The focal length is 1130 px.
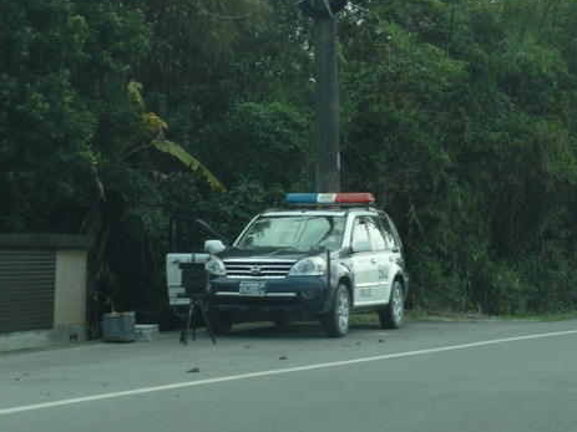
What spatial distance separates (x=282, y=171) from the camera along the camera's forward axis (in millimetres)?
24272

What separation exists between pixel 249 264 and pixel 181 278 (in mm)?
1037

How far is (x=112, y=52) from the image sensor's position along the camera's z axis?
2037cm

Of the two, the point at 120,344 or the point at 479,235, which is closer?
the point at 120,344

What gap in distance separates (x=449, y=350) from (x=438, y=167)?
10020 millimetres

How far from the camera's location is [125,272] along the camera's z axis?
993 inches

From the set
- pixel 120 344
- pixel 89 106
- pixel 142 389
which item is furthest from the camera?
pixel 89 106

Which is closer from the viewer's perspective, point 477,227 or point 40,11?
point 40,11

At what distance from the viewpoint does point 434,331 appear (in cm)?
1808

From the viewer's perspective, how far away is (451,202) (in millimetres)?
24504

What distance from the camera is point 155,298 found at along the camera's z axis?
80.8 feet

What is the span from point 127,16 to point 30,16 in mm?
2757

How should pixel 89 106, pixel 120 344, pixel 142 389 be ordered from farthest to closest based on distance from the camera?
pixel 89 106, pixel 120 344, pixel 142 389

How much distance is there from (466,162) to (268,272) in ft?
36.5

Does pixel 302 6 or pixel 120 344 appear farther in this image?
pixel 302 6

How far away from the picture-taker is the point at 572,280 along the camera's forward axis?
98.1ft

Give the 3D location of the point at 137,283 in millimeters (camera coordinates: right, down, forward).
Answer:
(-3369, 1504, 25095)

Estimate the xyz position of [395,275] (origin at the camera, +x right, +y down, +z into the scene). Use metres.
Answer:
(1.77, 0.99, 18.67)

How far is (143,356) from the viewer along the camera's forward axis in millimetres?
13830

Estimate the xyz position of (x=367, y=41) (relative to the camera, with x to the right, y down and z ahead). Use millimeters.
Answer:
(1854, -4120, 26650)

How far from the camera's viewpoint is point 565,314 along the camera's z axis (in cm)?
2599

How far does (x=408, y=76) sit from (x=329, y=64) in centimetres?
302

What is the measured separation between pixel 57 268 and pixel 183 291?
6.59ft
